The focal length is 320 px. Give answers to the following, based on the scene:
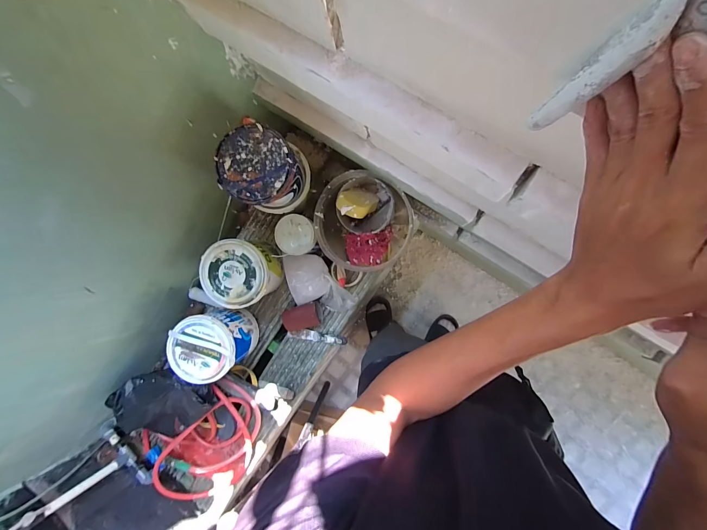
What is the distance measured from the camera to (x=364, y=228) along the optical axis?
91.8cm

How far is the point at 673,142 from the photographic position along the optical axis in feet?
0.558

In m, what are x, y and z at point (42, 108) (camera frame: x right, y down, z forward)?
(-0.420, -0.211, 0.433)

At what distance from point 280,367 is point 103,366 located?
469 mm

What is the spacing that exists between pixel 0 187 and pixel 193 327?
1.612ft

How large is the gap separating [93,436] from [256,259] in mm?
744

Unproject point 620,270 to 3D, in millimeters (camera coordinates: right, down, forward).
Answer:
(173, 4, 208)

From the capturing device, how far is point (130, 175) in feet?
2.027

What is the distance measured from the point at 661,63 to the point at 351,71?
358mm

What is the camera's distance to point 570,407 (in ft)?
4.552

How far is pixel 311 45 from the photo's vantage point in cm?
44.1

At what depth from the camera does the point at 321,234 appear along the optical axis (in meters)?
0.834

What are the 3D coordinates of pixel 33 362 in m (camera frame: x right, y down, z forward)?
(-0.674, 0.205, 0.675)

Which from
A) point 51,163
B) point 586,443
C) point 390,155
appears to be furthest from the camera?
point 586,443

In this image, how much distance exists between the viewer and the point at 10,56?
379 mm

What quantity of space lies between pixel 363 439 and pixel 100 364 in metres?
0.866

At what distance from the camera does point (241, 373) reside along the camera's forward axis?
3.305 feet

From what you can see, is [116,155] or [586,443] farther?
[586,443]

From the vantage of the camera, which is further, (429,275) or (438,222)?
(429,275)

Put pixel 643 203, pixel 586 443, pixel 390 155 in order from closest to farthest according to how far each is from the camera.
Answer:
pixel 643 203 < pixel 390 155 < pixel 586 443

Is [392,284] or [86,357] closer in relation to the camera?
[86,357]

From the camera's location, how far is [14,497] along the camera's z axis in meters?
0.772

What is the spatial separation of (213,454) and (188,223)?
2.428ft
